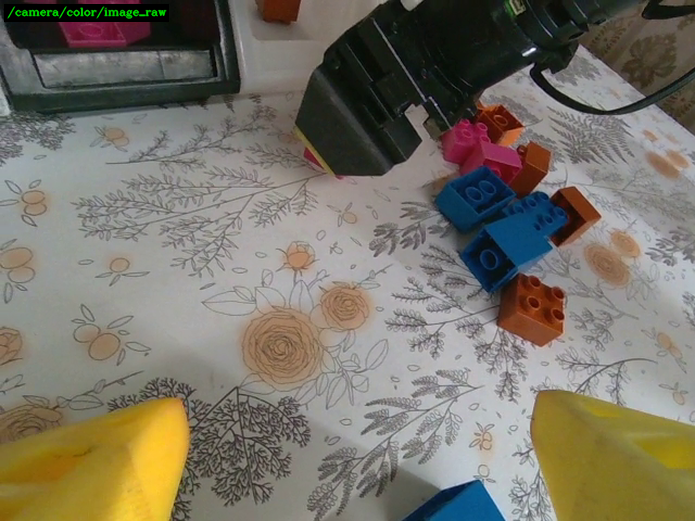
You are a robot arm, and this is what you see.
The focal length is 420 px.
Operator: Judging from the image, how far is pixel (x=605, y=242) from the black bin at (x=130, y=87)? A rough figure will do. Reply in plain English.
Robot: About 35cm.
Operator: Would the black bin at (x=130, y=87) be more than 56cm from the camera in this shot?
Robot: No.
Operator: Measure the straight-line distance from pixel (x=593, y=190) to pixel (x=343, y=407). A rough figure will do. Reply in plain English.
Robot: About 32cm apart.
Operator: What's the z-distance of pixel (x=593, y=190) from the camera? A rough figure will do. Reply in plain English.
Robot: 38cm.
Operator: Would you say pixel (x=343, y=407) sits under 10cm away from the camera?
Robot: No.
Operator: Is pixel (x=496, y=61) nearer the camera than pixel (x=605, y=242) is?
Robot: Yes.
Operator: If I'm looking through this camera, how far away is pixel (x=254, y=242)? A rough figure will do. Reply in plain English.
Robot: Maybe 24cm.
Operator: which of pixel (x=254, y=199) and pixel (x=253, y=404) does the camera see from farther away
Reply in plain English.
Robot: Pixel (x=254, y=199) is farther.
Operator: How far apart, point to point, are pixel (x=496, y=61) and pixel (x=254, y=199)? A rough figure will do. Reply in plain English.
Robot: Best guess: 15cm.
